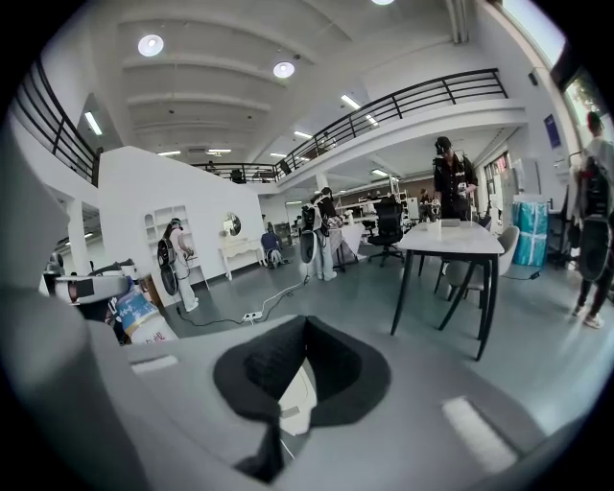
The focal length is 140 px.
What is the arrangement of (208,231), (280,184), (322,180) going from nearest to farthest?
(208,231) → (322,180) → (280,184)

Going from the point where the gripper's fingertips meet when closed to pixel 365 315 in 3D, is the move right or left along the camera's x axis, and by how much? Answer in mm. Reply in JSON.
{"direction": "right", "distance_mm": 567}

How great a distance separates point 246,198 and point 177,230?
2.197 metres

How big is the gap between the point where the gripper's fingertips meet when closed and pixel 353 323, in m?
1.386

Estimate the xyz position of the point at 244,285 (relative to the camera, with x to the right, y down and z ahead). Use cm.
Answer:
(-127.1, 79.7, 267.5)

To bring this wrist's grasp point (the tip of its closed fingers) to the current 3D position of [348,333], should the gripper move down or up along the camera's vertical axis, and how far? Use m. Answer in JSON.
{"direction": "down", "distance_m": 0.715}

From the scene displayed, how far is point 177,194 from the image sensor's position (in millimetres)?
2493

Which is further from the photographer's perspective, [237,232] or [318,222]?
[237,232]

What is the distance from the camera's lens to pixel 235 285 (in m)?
2.740

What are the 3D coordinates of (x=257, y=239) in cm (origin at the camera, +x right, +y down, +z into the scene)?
(-132.9, -14.8, 366.0)

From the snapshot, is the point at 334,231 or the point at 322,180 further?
the point at 322,180

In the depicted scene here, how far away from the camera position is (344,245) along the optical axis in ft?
8.761

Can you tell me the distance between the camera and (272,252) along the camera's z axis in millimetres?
3526

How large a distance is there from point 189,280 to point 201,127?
21.027 feet

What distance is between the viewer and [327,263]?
227.8 cm

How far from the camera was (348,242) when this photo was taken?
220.9 cm

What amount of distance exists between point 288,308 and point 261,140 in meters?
7.891

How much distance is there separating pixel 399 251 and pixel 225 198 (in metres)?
4.217

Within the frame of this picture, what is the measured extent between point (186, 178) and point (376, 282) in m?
4.393

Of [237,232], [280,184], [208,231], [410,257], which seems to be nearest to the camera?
[410,257]

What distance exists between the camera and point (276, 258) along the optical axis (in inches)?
140.25

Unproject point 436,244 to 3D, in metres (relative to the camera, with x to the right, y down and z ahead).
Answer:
(0.803, -0.006, 0.745)

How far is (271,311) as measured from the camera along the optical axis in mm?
1686

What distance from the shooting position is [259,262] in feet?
13.249

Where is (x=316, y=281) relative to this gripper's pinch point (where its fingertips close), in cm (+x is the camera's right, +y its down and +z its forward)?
(12.7, 54.1, 220.9)

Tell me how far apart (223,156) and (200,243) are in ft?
22.785

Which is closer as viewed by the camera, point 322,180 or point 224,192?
point 224,192
